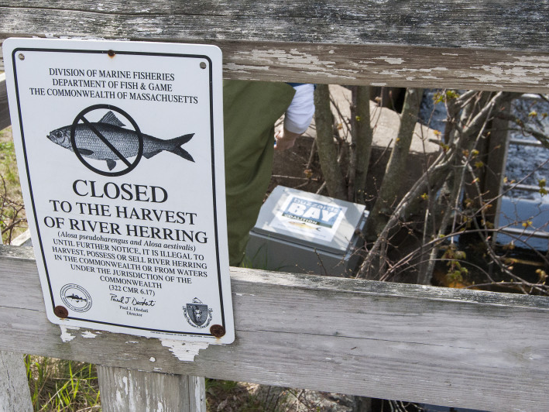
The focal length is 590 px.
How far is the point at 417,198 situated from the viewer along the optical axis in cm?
445

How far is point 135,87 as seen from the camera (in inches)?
42.8

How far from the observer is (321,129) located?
392 centimetres

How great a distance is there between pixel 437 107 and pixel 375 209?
132 inches

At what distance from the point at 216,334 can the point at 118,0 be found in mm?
711

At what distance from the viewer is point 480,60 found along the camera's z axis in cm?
106

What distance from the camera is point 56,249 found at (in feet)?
4.17

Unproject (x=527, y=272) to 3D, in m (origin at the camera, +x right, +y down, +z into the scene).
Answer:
(2.11, 0.56, 4.98)

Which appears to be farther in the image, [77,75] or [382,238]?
[382,238]

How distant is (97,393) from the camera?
251 centimetres

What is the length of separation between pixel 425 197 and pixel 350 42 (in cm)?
249

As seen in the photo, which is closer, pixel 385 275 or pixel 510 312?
pixel 510 312

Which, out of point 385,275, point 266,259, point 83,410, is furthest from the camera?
point 266,259

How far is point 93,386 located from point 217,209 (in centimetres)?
180

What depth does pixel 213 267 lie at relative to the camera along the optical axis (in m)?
1.21

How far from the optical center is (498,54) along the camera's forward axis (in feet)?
3.44

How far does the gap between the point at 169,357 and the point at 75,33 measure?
28.4 inches

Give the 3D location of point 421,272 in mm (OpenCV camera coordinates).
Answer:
(895, 408, 3622)

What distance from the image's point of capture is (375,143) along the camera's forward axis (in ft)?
15.1

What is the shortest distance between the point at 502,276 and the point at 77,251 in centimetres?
419

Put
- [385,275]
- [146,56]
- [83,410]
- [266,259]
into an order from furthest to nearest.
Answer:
[266,259] > [385,275] > [83,410] > [146,56]

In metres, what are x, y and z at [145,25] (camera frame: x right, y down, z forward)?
(-0.24, -0.34, 1.12)

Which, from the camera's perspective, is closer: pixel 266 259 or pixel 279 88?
pixel 279 88
